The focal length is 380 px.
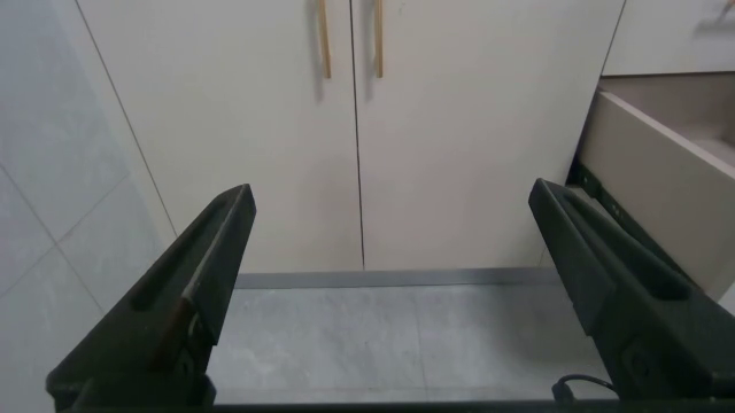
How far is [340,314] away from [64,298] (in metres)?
0.565

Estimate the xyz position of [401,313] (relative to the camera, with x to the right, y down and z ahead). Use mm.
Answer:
(87, 260, 939)

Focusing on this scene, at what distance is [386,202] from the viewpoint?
2.594ft

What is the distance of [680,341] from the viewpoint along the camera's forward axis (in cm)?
6.6

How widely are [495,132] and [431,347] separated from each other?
50.6cm

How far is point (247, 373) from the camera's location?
832 mm

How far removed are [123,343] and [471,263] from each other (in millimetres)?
904

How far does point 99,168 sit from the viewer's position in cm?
62.1

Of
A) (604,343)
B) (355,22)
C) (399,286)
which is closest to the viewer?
(604,343)

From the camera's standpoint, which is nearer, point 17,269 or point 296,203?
point 17,269

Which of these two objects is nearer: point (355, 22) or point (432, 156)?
point (355, 22)

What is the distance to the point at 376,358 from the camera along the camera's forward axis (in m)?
0.855

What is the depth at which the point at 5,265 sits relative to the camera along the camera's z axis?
448 millimetres

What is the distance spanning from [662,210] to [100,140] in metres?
0.896

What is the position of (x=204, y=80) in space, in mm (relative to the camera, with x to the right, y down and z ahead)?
(-269, -215, 618)

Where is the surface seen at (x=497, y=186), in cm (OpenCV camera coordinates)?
(27.0, -4.9, 76.9)

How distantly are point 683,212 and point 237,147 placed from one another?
71.2 centimetres

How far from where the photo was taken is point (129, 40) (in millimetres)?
575

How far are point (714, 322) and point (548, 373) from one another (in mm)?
888

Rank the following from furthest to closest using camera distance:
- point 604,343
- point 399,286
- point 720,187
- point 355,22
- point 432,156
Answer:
point 399,286, point 432,156, point 355,22, point 720,187, point 604,343

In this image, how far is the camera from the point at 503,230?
2.775ft

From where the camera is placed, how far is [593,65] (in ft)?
2.039

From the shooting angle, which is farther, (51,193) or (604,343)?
(51,193)
